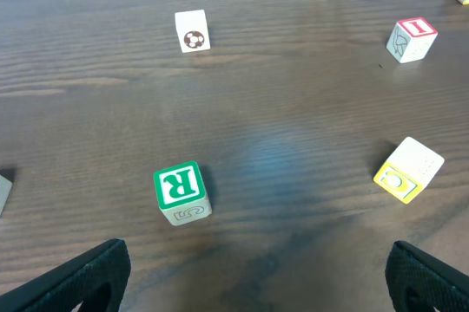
If the camera panned left, would the yellow-sided block near (395, 181)'s distance from the centre of the view grow?
Answer: yes
Pushing it away from the image centre, which direction does the cube near (414, 34) go: left or right?
Answer: right
If you kept only the pixel columns with index above width / 2, would the cube near (414, 34) still be visible?
Answer: yes
